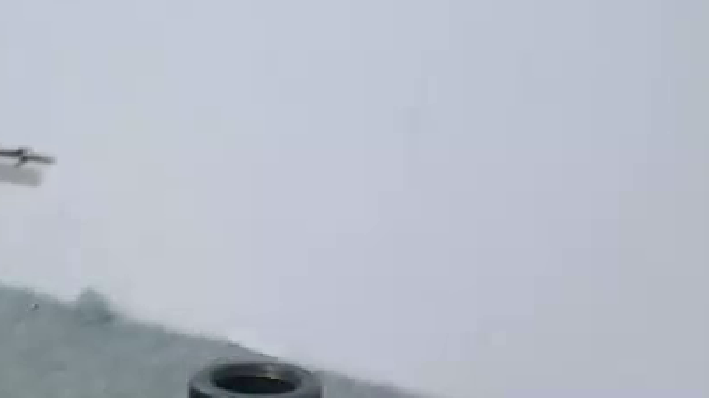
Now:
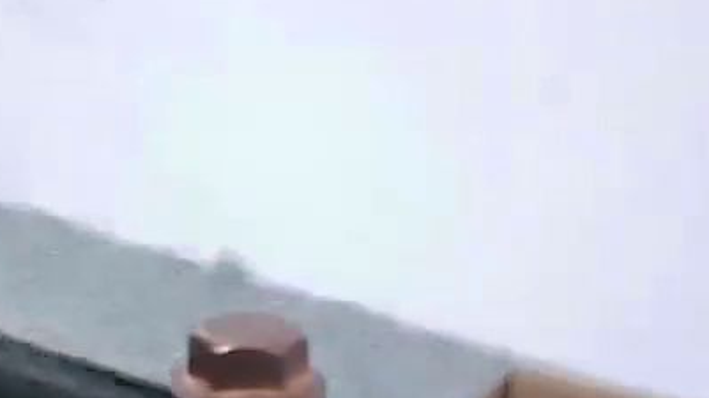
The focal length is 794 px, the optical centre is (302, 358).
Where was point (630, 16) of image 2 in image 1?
[489, 41]
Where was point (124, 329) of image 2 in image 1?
out of view
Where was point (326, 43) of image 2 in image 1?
[185, 68]
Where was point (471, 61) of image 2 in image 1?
[334, 86]
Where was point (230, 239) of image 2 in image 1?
[96, 275]
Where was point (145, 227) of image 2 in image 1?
[2, 265]
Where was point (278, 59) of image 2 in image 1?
[136, 85]
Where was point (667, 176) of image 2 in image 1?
[534, 201]
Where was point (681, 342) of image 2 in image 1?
[558, 368]
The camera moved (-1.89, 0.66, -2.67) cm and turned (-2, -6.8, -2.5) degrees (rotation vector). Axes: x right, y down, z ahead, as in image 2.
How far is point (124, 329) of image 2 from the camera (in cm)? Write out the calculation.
Match in image 1: out of view, so can't triangulate
Depth ≈ 44.4 cm
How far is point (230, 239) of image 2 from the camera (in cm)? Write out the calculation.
Match in image 1: (96, 275)
Lens distortion: small
Without the rotation = (96, 275) rotated by (2, 6.8, 2.5) degrees = (198, 242)
Disparity in x = 198 - 230 = -32 px
Pixels from centre = 198 - 302 = -104 px
Depth = (focal length * move right - pixels from centre * move ahead) / disparity = (794 * (-1.89) - (-104) * (-2.67)) / (-32) = (-1500.66 - 277.68) / (-32) = -1778.34 / (-32) = 55.6 cm
